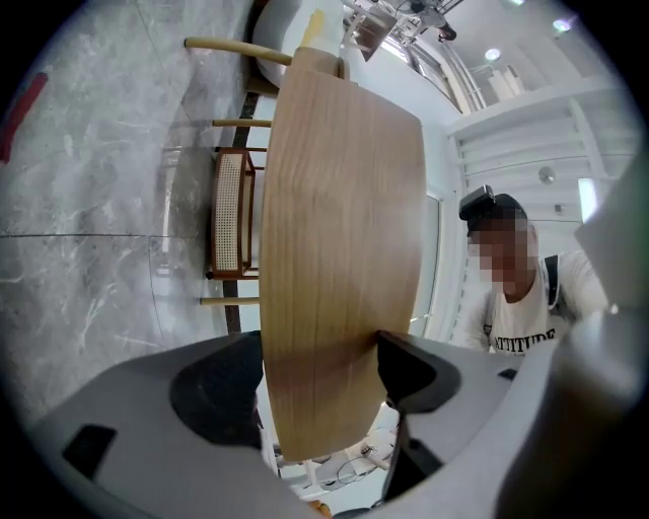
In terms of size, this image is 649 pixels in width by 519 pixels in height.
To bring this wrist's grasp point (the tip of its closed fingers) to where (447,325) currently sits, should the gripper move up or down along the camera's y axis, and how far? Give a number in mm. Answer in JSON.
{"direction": "down", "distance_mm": 988}

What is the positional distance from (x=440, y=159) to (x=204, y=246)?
272.5cm

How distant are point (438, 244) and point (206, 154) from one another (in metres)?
2.656

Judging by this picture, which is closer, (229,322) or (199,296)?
(199,296)

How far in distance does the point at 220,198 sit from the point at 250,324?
2.919 feet

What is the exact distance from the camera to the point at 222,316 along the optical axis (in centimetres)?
89.8

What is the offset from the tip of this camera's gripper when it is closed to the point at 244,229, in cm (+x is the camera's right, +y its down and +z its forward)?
(-54.6, -24.2, 85.5)

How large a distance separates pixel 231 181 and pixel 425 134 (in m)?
2.302

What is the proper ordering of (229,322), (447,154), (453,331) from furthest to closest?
1. (453,331)
2. (447,154)
3. (229,322)

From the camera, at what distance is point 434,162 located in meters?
1.527

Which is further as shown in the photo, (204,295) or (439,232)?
(439,232)

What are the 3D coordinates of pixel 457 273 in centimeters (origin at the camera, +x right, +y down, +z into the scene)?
(191.0, 22.9, 175.7)

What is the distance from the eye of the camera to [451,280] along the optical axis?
1.840 m

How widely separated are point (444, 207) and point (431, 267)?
3.007 feet

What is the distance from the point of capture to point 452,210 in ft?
5.807

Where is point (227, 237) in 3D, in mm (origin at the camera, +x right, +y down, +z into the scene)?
(-477, -97, 682)

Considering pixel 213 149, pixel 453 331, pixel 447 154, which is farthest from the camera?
pixel 453 331

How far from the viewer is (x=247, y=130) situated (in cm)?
87.5

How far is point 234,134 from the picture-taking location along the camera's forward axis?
845mm

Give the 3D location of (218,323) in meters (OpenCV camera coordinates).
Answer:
(-0.668, 0.425, 0.811)

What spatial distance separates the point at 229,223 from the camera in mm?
678

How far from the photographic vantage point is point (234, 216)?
2.239ft

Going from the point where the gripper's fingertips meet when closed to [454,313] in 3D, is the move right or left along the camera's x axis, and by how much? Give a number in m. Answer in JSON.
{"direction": "right", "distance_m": 1.991}

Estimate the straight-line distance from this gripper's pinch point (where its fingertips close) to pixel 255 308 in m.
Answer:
1.098

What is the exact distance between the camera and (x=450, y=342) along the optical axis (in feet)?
6.131

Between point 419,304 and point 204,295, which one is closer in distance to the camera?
point 204,295

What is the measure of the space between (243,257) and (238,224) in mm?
354
